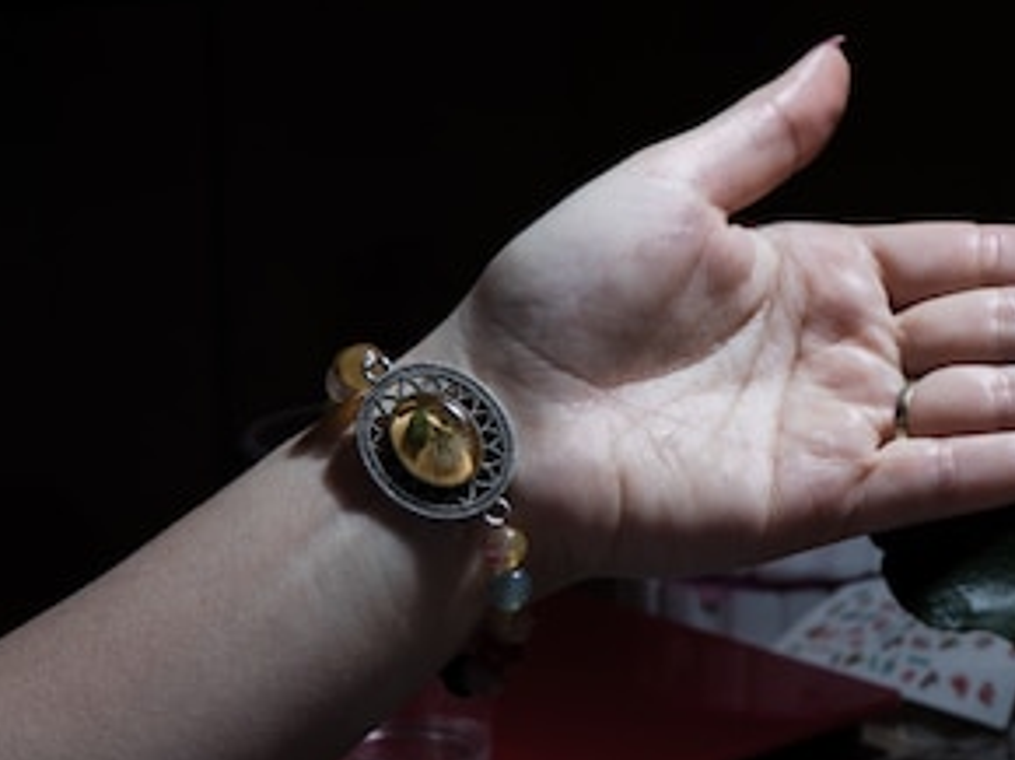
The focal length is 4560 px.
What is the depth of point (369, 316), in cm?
151.3
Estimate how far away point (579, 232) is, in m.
1.07
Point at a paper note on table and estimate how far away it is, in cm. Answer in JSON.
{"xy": [911, 653], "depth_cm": 129.2}
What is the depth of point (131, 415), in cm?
145.3
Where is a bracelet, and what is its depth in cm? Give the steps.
Pixel: (442, 481)
Edges: (369, 344), (519, 653)
Apparent span = sqrt((519 - 369)**2 + (653 - 344)**2) = 343 px
Physical span ~ 7.9 cm
Distance = focal length * physical span / apparent span = 4560 * 7.9 / 343 = 105.0 cm
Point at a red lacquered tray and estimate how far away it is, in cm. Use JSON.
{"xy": [561, 747], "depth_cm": 121.1}
